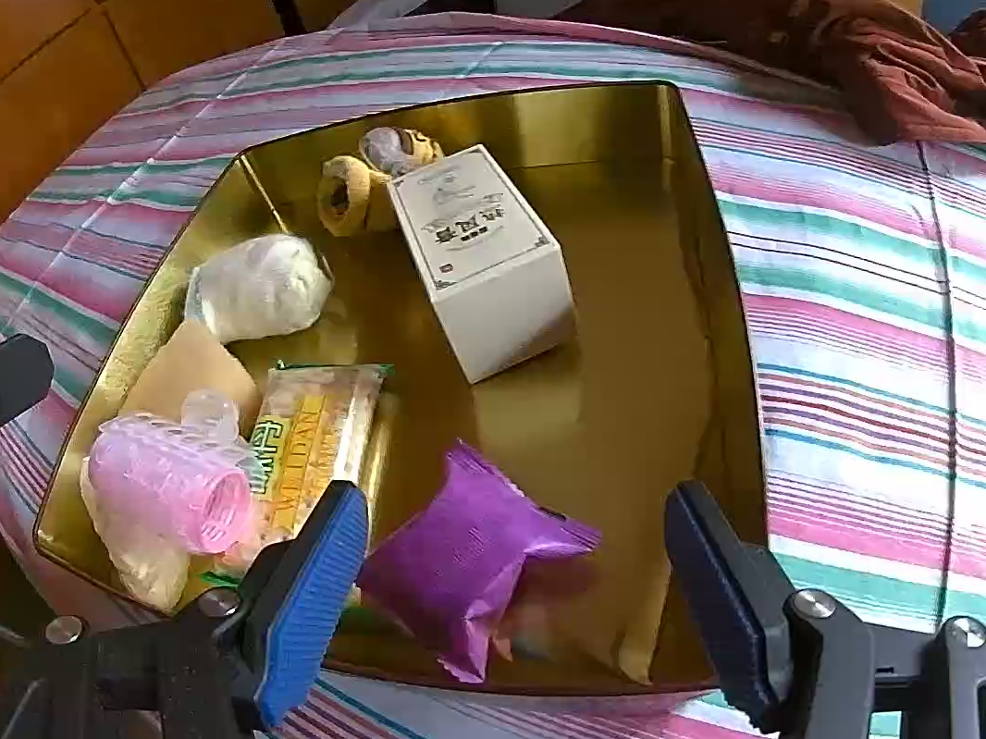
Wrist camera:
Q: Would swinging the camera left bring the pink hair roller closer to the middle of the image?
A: yes
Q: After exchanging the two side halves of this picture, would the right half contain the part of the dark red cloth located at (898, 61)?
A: no
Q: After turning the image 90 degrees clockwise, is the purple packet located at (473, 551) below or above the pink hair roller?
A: below
